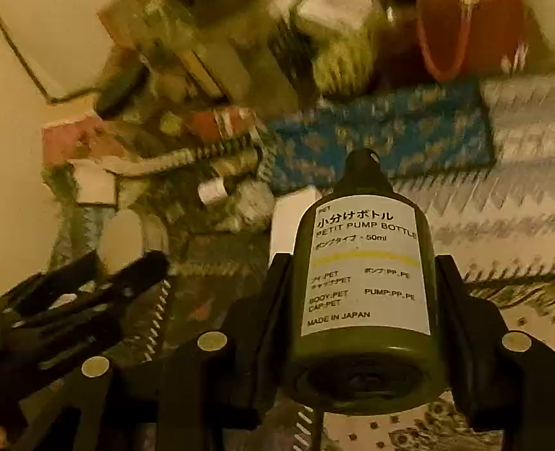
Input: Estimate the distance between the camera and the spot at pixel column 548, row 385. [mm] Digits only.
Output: 56
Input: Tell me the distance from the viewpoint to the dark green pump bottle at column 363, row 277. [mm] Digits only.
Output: 85
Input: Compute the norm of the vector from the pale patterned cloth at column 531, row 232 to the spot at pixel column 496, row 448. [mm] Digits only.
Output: 170
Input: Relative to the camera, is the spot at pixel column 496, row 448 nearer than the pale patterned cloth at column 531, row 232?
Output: Yes
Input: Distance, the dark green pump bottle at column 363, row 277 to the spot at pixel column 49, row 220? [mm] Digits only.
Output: 1170
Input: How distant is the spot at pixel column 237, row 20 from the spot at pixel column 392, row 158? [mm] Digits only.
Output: 223
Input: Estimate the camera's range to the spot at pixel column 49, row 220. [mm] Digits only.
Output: 1028
